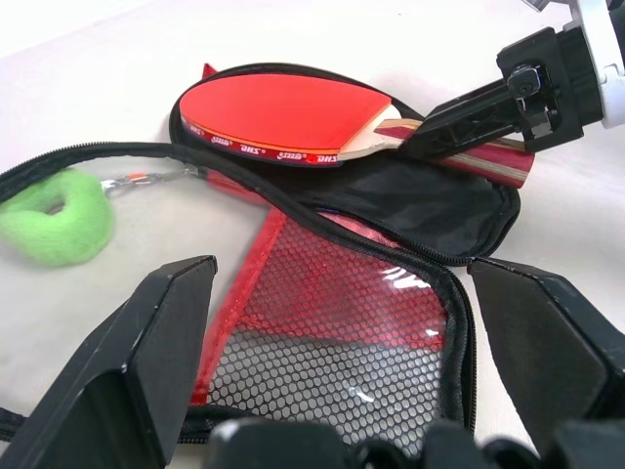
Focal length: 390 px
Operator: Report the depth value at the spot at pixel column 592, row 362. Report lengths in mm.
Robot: 61 millimeters.
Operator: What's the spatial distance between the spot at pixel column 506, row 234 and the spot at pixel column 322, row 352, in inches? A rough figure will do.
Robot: 6 inches.
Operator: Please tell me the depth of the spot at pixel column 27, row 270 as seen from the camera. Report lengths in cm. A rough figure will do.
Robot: 17 centimeters.
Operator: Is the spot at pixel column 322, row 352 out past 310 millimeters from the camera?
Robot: No.
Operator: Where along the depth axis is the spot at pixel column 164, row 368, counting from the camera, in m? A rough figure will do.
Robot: 0.07 meters.
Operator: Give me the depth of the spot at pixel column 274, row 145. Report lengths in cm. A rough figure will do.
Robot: 21 centimeters.
